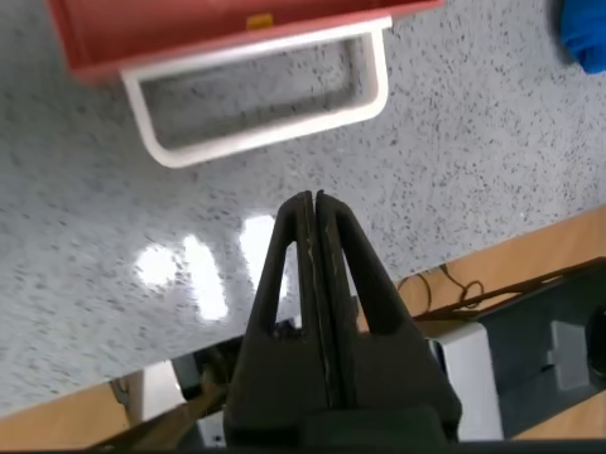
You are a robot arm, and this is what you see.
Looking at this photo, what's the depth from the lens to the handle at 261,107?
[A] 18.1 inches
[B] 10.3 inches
[B] 10.3 inches
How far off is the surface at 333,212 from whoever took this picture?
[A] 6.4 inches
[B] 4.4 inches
[B] 4.4 inches
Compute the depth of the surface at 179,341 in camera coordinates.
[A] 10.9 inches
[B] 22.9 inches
[A] 10.9 inches
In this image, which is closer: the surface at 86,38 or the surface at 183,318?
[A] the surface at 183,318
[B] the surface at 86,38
[B] the surface at 86,38
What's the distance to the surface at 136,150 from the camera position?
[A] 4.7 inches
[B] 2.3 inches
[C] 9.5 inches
[C] 9.5 inches
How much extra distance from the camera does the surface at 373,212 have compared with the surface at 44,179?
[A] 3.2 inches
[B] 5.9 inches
[A] 3.2 inches
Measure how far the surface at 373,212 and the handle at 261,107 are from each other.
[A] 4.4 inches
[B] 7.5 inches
[A] 4.4 inches
